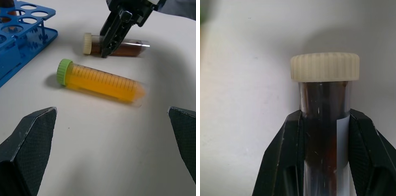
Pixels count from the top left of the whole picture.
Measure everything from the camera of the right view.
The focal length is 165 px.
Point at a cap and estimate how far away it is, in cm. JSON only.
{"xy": [325, 67], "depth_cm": 7.0}
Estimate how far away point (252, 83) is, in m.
0.104
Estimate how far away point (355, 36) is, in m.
0.092
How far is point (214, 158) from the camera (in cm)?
11.8
